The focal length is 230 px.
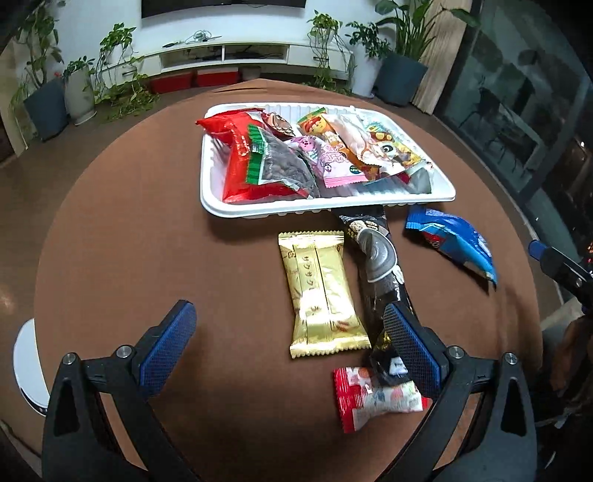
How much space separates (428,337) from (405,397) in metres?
0.098

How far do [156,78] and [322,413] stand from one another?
2.155m

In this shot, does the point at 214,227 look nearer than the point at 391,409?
No

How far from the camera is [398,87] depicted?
5.355ft

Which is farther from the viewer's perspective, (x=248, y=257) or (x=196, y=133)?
(x=196, y=133)

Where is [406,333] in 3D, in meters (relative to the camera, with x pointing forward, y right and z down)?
(0.083, 0.050, 0.041)

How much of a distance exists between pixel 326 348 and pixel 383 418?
0.260 ft

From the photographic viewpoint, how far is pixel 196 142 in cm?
29.1

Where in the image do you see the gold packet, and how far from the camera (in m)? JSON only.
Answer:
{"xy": [321, 293], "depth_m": 0.163}

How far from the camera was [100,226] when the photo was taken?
0.636 feet

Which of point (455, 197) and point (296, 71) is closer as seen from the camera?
point (455, 197)

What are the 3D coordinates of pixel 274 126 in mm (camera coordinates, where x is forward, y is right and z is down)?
(243, -17, -129)

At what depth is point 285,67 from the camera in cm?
158.9

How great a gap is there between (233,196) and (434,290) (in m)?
0.222

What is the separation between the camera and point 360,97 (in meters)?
1.730

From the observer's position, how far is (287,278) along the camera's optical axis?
0.191 metres

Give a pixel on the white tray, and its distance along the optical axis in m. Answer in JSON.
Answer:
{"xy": [211, 193], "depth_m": 0.193}

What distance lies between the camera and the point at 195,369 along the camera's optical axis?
0.138m

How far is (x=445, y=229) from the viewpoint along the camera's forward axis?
7.81 inches
